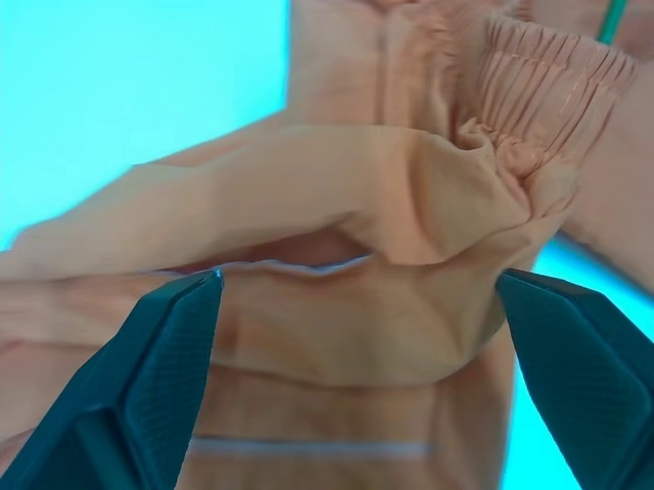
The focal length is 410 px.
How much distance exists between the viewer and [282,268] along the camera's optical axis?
11.5cm

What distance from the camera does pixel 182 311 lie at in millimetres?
77

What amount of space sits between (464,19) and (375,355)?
0.112m

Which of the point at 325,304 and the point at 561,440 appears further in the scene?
the point at 325,304

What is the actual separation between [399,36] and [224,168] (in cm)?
7.8

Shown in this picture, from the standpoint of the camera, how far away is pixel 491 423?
10.7 centimetres

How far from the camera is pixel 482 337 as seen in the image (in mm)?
100

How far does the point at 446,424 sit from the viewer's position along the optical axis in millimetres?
109

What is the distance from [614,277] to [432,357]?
61 mm

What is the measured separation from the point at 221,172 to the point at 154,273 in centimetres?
3.6

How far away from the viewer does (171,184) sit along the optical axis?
124mm

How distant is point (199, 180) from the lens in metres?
0.122

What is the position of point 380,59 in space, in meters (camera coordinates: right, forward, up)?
(0.018, 0.141, 0.066)

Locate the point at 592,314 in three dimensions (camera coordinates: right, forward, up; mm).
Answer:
(47, 72, -12)

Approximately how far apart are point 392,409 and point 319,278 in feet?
0.134

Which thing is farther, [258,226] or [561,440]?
[258,226]

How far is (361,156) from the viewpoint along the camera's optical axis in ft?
0.379

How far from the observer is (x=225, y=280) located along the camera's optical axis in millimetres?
115

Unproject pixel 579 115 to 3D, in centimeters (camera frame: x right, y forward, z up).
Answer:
(6.2, 9.9, 3.3)
